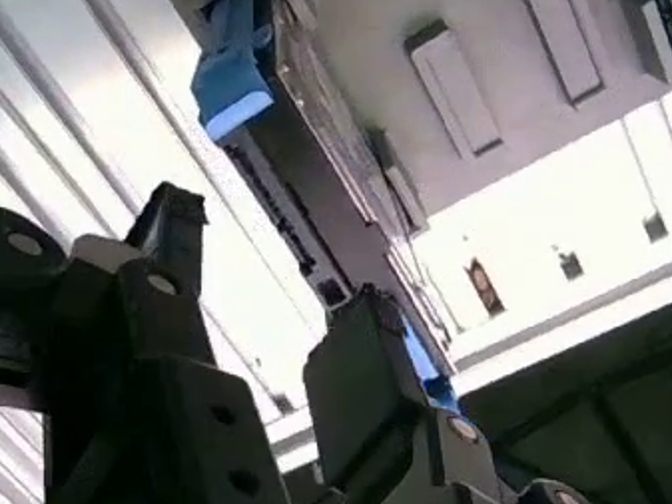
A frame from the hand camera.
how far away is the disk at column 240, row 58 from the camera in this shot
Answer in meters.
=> 0.185 m
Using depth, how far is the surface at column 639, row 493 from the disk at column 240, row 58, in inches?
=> 59.9 in
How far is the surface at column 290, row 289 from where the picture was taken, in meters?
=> 0.393 m
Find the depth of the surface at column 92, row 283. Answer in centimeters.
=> 10.6 cm
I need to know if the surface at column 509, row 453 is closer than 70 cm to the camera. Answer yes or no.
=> no
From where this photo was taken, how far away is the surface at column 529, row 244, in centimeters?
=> 39.1 cm
